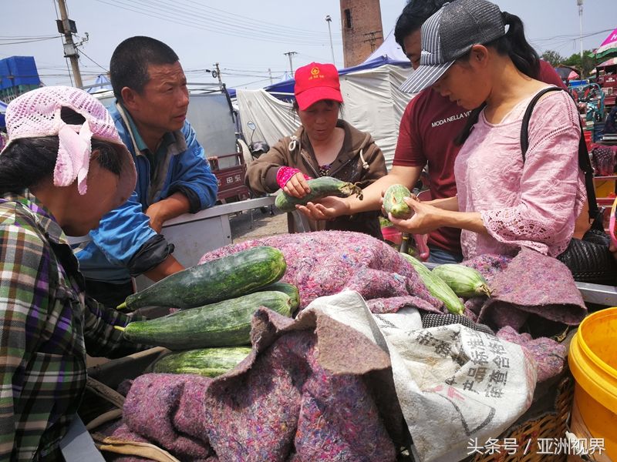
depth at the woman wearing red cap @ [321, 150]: 2.01 m
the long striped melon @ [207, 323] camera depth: 1.09 m
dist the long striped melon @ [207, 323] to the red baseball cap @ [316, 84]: 1.13 m
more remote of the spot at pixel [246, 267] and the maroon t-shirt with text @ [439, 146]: the maroon t-shirt with text @ [439, 146]
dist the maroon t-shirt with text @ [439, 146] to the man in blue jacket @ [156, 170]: 0.98 m
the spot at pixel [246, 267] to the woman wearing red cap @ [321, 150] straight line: 1.01 m
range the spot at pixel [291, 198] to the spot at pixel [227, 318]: 0.70 m
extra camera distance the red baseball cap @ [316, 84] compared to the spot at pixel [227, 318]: 0.82 m
